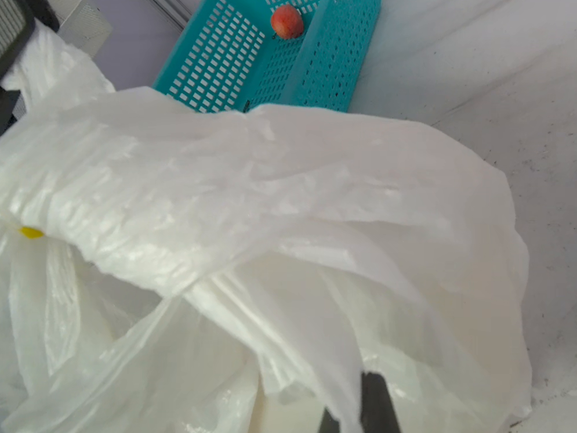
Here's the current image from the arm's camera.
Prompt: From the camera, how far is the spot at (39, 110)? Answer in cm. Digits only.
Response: 15.1

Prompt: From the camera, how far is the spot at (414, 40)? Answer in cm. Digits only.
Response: 38.9

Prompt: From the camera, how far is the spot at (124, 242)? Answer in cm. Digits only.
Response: 9.6

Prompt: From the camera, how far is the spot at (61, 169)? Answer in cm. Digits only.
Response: 11.9

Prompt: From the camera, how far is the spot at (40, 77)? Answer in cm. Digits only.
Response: 16.0

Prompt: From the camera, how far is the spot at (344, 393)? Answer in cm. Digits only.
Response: 8.2

